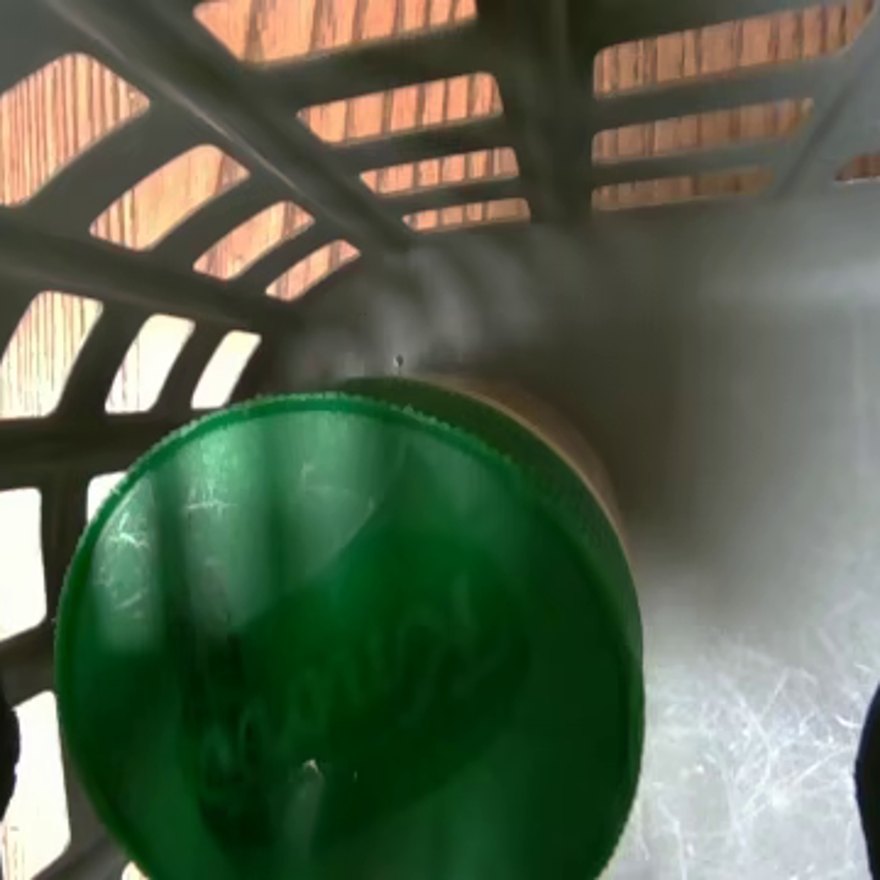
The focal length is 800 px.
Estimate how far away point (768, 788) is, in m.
0.155
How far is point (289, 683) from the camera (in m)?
0.087
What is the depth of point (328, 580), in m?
0.085
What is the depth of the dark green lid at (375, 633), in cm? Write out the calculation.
Physical span ≈ 6.4 cm
Endpoints: (59, 633), (636, 633)
Apparent span = 636 - 59 = 577 px
Distance = focal length × physical span / apparent span = 800 × 6.4 / 577 = 8.9 cm
